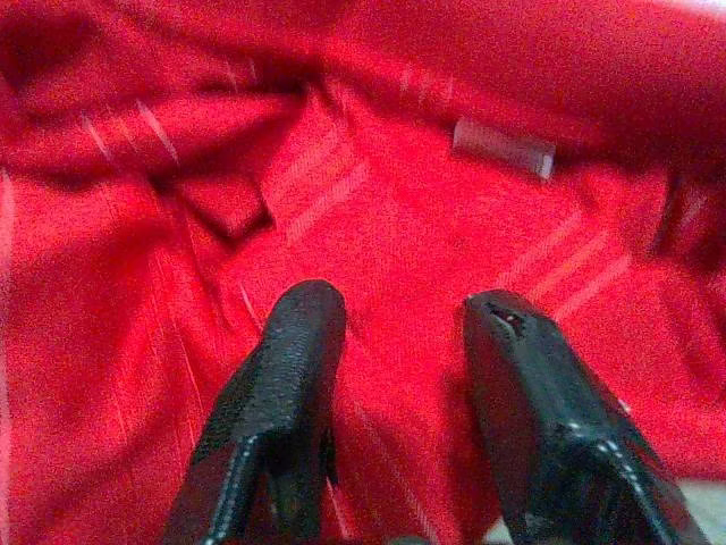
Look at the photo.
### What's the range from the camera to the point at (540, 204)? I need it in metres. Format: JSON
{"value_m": 0.115}

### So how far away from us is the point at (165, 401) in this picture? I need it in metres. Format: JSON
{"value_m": 0.097}

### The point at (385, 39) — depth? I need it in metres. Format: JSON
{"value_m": 0.126}

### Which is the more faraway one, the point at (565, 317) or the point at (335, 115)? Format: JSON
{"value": "point at (335, 115)"}

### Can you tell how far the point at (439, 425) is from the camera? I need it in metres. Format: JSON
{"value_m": 0.094}

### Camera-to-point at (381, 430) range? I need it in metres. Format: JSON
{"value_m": 0.093}

